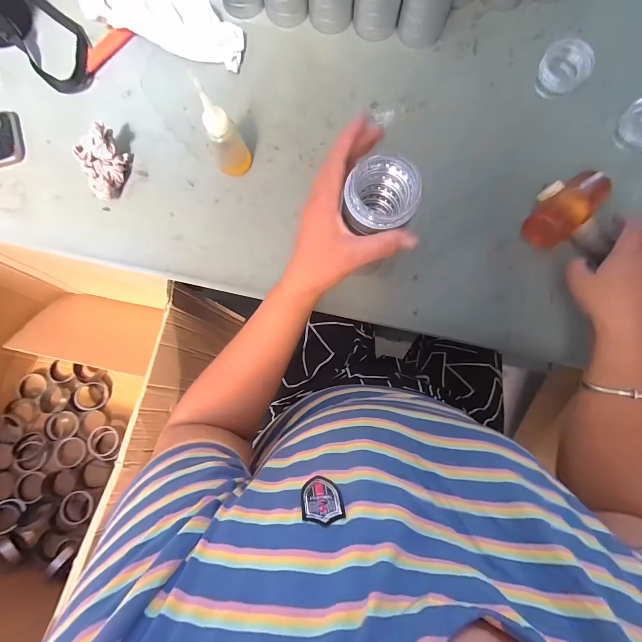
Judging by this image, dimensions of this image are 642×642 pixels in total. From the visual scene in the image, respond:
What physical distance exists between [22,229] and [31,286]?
43.8cm

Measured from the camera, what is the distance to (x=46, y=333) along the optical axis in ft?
2.853

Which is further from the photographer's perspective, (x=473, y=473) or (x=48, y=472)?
(x=48, y=472)

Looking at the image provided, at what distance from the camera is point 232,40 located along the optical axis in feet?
1.558

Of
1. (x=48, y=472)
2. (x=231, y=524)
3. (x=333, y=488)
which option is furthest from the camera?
(x=48, y=472)

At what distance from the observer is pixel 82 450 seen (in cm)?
82.0

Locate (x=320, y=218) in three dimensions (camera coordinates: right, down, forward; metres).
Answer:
(-0.001, -0.095, 0.288)

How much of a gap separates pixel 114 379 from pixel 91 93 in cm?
66.9

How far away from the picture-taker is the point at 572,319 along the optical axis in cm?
43.7

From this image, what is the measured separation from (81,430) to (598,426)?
1.044 metres

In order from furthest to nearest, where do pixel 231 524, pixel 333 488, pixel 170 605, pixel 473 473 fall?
pixel 473 473 > pixel 333 488 > pixel 231 524 > pixel 170 605

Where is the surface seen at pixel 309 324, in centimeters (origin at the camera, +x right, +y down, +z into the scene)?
(-1.8, 0.6, 48.9)

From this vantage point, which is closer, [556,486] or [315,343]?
[556,486]

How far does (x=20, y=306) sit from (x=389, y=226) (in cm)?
114.4

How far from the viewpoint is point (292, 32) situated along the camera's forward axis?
1.623 feet

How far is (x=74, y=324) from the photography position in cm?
93.6

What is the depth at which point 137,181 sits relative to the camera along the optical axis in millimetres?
469

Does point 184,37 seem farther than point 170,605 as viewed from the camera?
Yes

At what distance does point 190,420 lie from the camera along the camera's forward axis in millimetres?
335

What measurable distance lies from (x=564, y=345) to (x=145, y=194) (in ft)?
2.113

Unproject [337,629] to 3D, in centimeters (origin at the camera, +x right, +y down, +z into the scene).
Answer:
(0.8, 15.7, 15.9)

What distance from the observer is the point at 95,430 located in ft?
2.645

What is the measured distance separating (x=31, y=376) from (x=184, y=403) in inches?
31.26
